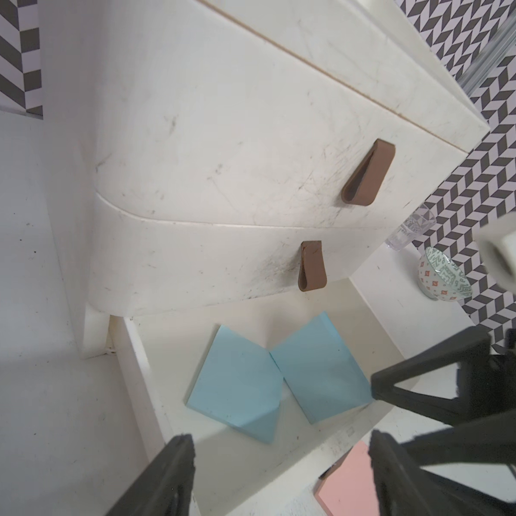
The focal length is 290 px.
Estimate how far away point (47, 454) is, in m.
0.182
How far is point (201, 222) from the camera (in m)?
0.144
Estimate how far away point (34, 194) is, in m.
0.284
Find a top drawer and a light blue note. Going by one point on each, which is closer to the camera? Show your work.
Top drawer: pixel (234, 136), depth ≈ 11.5 cm
Light blue note: pixel (238, 388), depth ≈ 26.7 cm
Comparison: 11.5 < 26.7
Closer: top drawer
